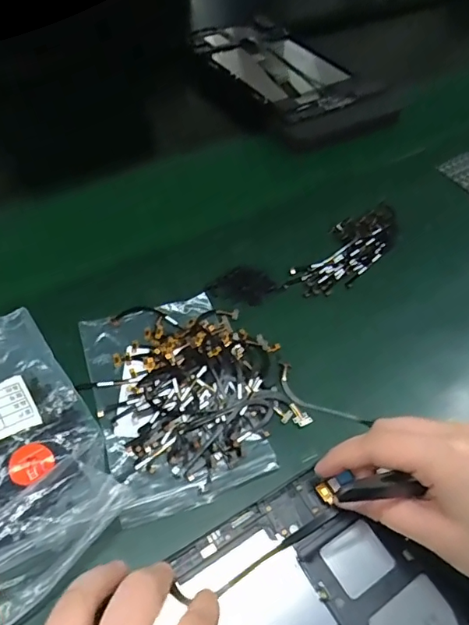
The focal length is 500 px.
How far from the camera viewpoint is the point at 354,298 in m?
0.406

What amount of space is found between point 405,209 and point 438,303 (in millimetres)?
105

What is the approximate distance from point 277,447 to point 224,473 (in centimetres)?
3.8

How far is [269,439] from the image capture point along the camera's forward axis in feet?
1.051

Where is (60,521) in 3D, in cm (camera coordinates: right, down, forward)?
(-9.8, 11.8, 27.9)

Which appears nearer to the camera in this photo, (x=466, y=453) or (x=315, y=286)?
(x=466, y=453)

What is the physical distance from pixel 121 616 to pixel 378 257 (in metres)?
0.338

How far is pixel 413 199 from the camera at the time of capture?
47.7cm

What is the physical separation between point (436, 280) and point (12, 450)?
357 millimetres

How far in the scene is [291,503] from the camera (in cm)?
27.2

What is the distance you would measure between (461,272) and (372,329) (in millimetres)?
117

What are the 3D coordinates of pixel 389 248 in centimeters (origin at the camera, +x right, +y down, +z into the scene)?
(13.8, -5.7, 44.1)

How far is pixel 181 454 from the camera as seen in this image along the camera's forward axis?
0.308m

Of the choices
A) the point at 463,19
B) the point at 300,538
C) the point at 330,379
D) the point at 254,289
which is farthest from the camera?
the point at 463,19

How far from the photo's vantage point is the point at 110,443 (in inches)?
12.12

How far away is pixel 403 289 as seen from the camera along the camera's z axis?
424 millimetres

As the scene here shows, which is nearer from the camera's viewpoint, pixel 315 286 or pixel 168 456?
pixel 168 456

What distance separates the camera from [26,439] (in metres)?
0.296

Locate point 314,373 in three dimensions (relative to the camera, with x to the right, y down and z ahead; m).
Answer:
(0.058, 0.044, 0.357)

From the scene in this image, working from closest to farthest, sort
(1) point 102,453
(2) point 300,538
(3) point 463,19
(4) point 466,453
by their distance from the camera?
(4) point 466,453, (2) point 300,538, (1) point 102,453, (3) point 463,19

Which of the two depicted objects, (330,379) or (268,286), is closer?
(330,379)

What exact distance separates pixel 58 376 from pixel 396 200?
1.135ft

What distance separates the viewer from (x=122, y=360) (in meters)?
0.347
